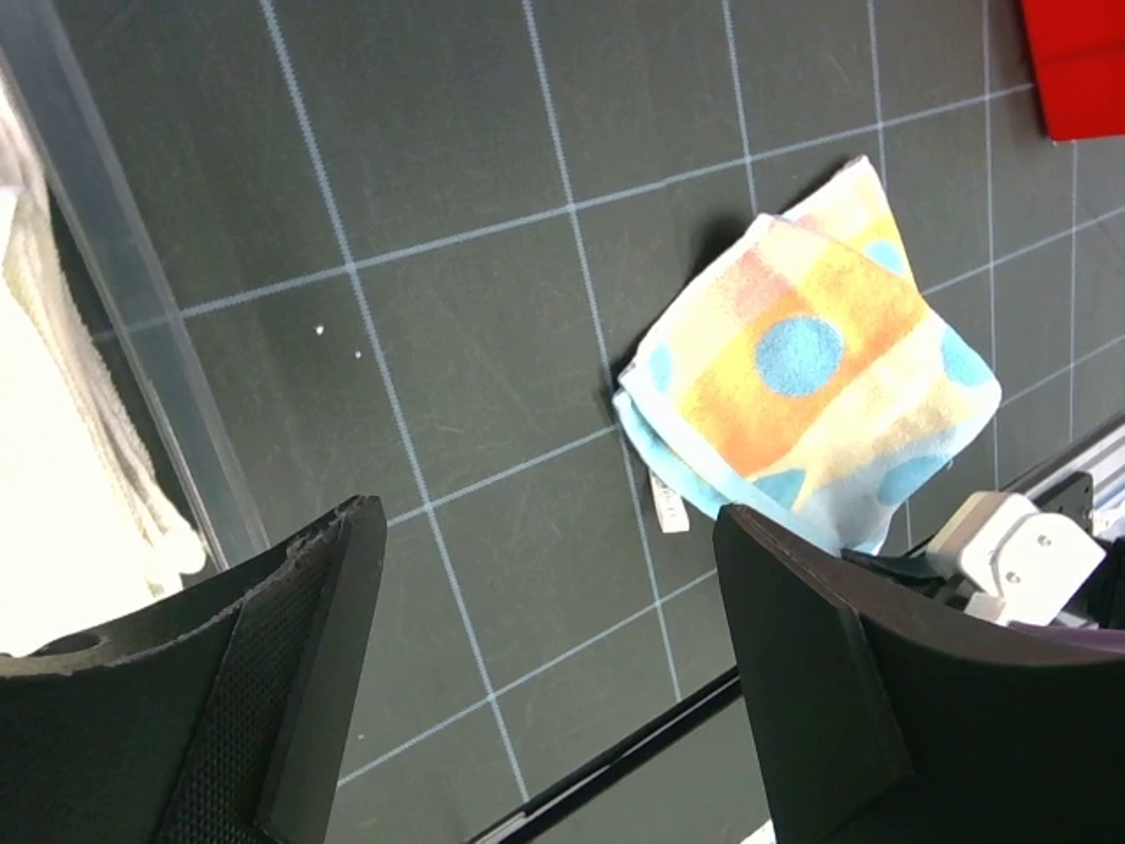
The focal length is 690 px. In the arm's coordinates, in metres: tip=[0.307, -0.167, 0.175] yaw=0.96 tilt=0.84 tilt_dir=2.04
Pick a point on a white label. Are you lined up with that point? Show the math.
White label: pixel (670, 505)
Going straight down, the gripper lands at: (372, 414)
Offset right in the picture: about 0.156 m
Offset up in the picture: about -0.061 m
Picture right, in the arm's axes = (cos(yaw), sin(yaw)) = (cos(0.96), sin(0.96)) = (0.574, 0.819)
Picture up, in the arm's axes = (-sin(yaw), cos(yaw)) = (-0.819, 0.574)
Move = offset right * picture right + offset up * picture up = 0.156 * (0.574, 0.819) + (-0.061) * (-0.819, 0.574) = (0.140, 0.093) m
New position = tip + move = (0.307, -0.167) + (0.140, 0.093) = (0.447, -0.074) m
Distance to move = sqrt(0.140^2 + 0.093^2) = 0.168 m
Lined up (within 0.02 m)? 0.168 >= 0.02, so no
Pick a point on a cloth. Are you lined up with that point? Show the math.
Cloth: pixel (99, 545)
Going straight down, the gripper lands at: (372, 414)
Offset right in the picture: about -0.091 m
Offset up in the picture: about -0.018 m
Picture right, in the arm's axes = (cos(yaw), sin(yaw)) = (cos(0.96), sin(0.96)) = (0.574, 0.819)
Picture up, in the arm's axes = (-sin(yaw), cos(yaw)) = (-0.819, 0.574)
Move = offset right * picture right + offset up * picture up = -0.091 * (0.574, 0.819) + (-0.018) * (-0.819, 0.574) = (-0.037, -0.085) m
New position = tip + move = (0.307, -0.167) + (-0.037, -0.085) = (0.270, -0.252) m
Distance to move = sqrt((-0.037)^2 + (-0.085)^2) = 0.093 m
Lined up (within 0.02 m)? 0.093 >= 0.02, so no
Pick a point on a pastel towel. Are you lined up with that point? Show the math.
Pastel towel: pixel (802, 391)
Going straight down, the gripper lands at: (372, 414)
Offset right in the picture: about 0.214 m
Offset up in the picture: about 0.002 m
Picture right, in the arm's axes = (cos(yaw), sin(yaw)) = (cos(0.96), sin(0.96)) = (0.574, 0.819)
Picture up, in the arm's axes = (-sin(yaw), cos(yaw)) = (-0.819, 0.574)
Move = offset right * picture right + offset up * picture up = 0.214 * (0.574, 0.819) + 0.002 * (-0.819, 0.574) = (0.121, 0.176) m
New position = tip + move = (0.307, -0.167) + (0.121, 0.176) = (0.428, 0.009) m
Distance to move = sqrt(0.121^2 + 0.176^2) = 0.214 m
Lined up (within 0.02 m)? 0.214 >= 0.02, so no
